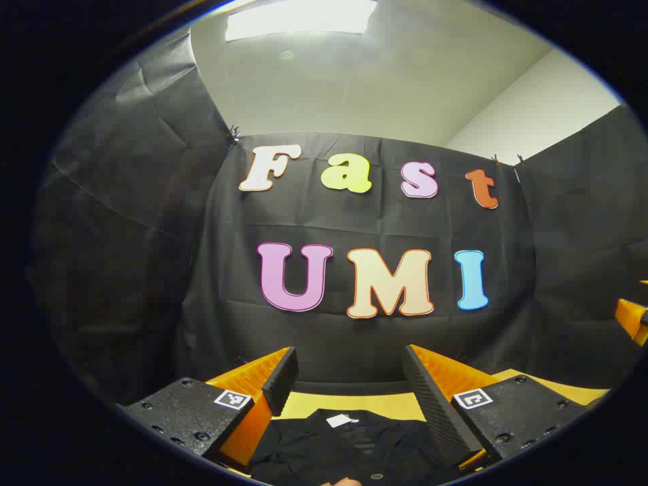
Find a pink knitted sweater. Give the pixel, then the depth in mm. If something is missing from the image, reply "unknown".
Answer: unknown
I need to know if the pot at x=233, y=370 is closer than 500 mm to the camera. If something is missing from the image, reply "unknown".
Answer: unknown
Taking depth into account, what's the distance between the booth wall at x=360, y=223 and the point at x=462, y=285, in mm? A rough figure will do. If something is missing from the image, reply "unknown".
Answer: 514
what is distance of the point at x=401, y=188 to the camera
In mm, please. A rough figure will do.
Answer: 867
